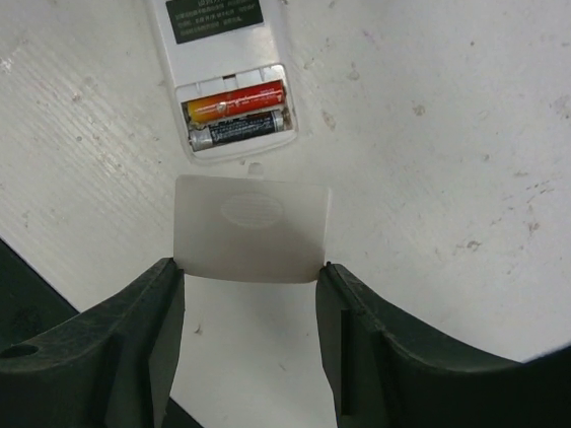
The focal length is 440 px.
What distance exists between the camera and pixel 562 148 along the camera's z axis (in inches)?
9.16

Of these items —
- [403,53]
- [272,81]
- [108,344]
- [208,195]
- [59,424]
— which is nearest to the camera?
[59,424]

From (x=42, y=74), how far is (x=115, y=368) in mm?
167

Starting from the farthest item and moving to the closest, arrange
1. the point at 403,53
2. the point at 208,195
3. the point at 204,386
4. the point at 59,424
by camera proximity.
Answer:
the point at 204,386 > the point at 403,53 > the point at 208,195 > the point at 59,424

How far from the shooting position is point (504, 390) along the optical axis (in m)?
0.044

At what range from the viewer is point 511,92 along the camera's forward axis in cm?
22.2

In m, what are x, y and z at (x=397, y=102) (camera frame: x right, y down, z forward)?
(0.053, -0.053, 0.215)

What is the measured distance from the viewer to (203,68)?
0.597 feet

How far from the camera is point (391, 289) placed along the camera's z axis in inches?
9.37

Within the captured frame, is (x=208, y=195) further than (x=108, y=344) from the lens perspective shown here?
Yes

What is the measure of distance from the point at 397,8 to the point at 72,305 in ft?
0.696

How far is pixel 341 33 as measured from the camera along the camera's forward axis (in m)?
0.204

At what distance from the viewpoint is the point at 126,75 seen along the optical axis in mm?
194

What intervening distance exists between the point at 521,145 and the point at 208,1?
0.168 m

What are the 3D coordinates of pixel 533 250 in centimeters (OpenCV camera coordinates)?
(13.3, 1.9, 24.4)

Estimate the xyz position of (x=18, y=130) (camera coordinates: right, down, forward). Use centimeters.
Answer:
(-12.2, -3.8, 19.2)

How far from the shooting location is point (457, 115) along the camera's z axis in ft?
0.723

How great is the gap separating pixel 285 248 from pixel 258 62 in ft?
0.287

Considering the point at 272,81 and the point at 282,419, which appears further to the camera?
the point at 282,419

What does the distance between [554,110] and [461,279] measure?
9.7cm

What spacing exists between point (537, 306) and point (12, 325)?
28.1 cm

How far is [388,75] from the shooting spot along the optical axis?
8.31 inches
